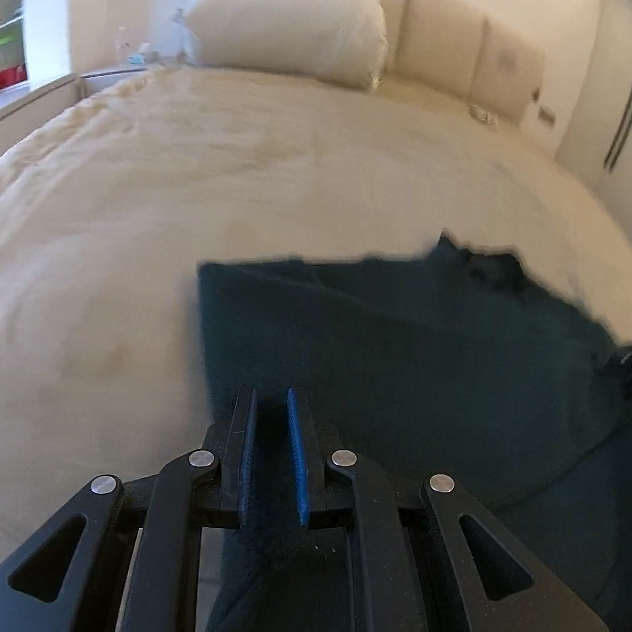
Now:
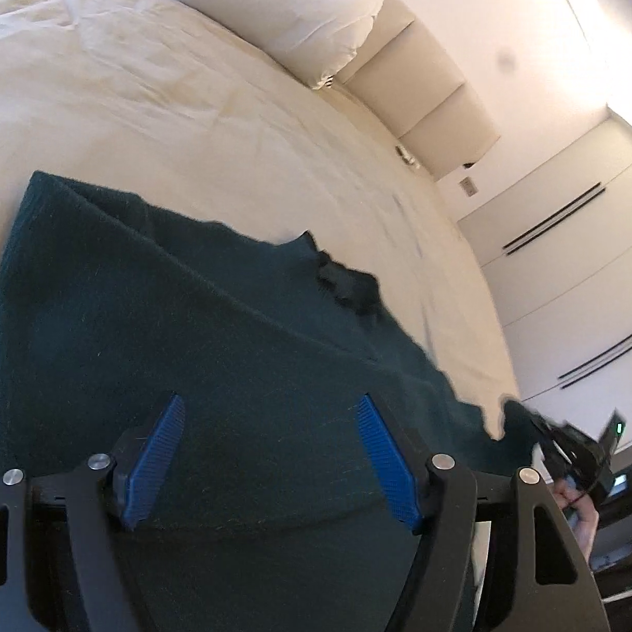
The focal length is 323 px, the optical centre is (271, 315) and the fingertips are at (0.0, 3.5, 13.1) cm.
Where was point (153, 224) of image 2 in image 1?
[319, 276]
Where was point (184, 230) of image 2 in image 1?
[346, 268]
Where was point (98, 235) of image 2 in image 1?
[284, 296]
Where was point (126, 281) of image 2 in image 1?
[322, 322]
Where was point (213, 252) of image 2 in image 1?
[376, 282]
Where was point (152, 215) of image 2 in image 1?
[315, 269]
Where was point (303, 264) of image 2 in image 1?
[452, 266]
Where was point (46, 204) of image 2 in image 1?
[229, 287]
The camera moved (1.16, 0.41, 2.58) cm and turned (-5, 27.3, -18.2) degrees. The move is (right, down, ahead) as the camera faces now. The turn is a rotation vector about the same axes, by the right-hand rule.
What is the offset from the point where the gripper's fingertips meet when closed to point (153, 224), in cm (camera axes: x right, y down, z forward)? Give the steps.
In image 1: (319, 276)
Lens distortion: too large to triangulate
Depth: about 17.1 cm
Right of the camera: about -6.7 cm
Down from the camera: about -5.2 cm
Offset = (right, down, depth) - fingertips = (-6.7, -5.2, 17.1) - (0.0, 3.5, 13.1) = (-6.7, -8.7, 4.0) cm
Between the fingers? no
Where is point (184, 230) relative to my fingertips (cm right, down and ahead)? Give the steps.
In image 1: (346, 268)
Lens distortion: too large to triangulate
Depth: about 18.8 cm
Right of the camera: about -5.3 cm
Down from the camera: about -5.2 cm
Offset = (right, down, depth) - fingertips = (-5.3, -5.2, 18.8) - (0.0, 3.5, 13.1) = (-5.3, -8.7, 5.7) cm
Between the fingers? no
